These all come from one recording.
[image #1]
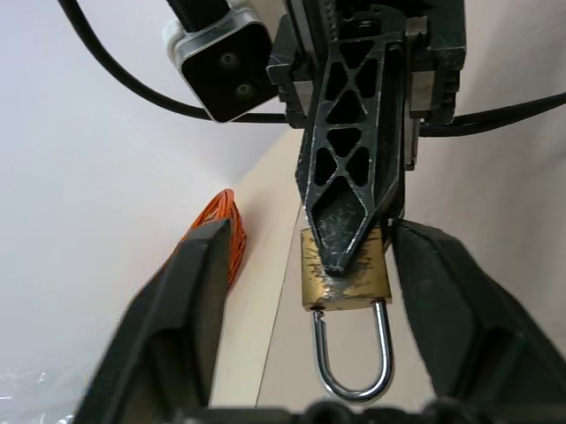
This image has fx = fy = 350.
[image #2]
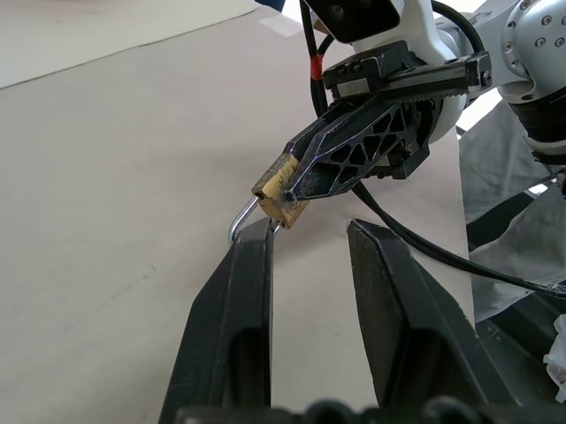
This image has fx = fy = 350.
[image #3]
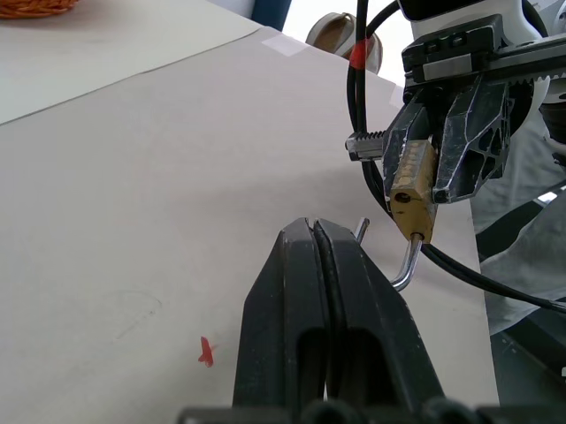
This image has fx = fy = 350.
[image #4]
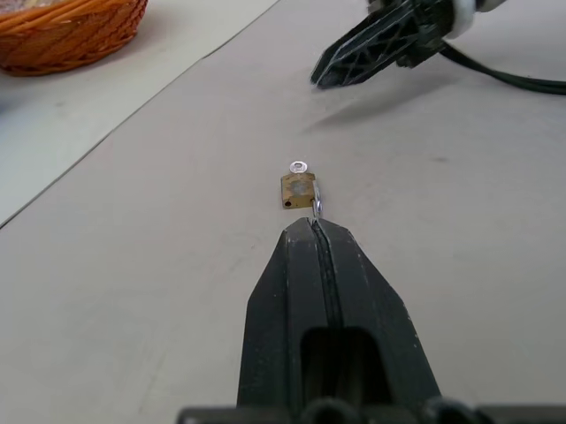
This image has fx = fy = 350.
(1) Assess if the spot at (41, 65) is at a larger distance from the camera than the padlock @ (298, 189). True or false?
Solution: true
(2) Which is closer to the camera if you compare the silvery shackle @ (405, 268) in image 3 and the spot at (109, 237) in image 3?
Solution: the silvery shackle @ (405, 268) in image 3
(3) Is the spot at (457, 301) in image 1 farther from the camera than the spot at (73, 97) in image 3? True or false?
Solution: false
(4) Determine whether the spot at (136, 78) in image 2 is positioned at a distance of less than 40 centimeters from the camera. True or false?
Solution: true
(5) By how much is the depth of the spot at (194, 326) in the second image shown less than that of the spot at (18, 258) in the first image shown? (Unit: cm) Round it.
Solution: 53 centimeters
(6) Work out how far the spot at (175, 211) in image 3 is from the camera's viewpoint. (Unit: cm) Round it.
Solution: around 23 centimeters
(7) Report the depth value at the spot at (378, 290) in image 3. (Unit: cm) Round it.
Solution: around 7 centimeters
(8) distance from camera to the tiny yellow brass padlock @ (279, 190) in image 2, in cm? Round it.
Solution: around 13 centimeters
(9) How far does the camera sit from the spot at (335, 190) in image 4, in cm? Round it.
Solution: around 22 centimeters
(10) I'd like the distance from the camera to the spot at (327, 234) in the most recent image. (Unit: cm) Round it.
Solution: around 8 centimeters
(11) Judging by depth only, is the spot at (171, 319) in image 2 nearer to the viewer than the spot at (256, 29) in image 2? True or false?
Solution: true
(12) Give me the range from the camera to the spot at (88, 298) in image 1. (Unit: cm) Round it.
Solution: around 60 centimeters
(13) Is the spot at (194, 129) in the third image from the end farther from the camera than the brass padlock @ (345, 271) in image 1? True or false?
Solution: true
